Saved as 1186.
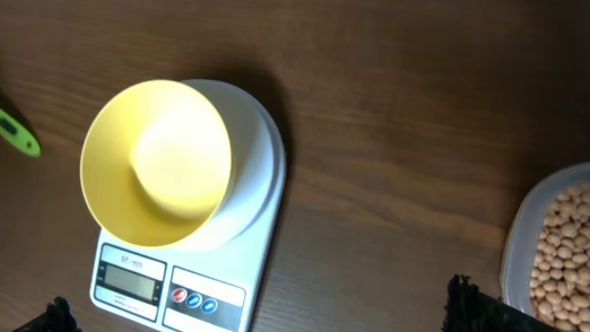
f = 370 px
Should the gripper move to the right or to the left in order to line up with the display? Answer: left
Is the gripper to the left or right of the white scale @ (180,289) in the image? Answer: right
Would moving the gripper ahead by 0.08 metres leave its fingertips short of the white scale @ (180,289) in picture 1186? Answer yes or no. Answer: yes
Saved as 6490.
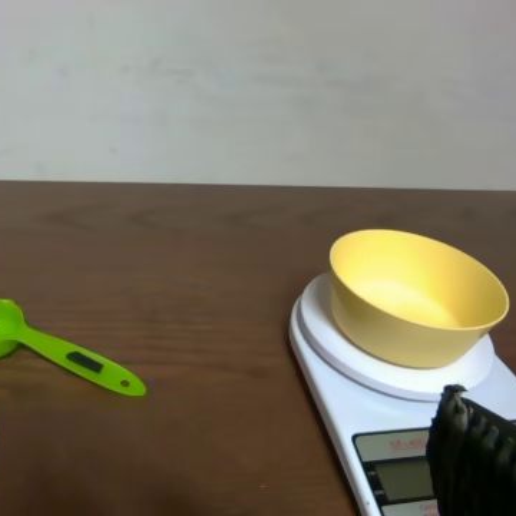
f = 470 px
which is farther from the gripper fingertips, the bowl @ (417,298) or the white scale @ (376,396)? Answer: the bowl
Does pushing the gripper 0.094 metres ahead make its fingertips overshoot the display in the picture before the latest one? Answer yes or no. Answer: no
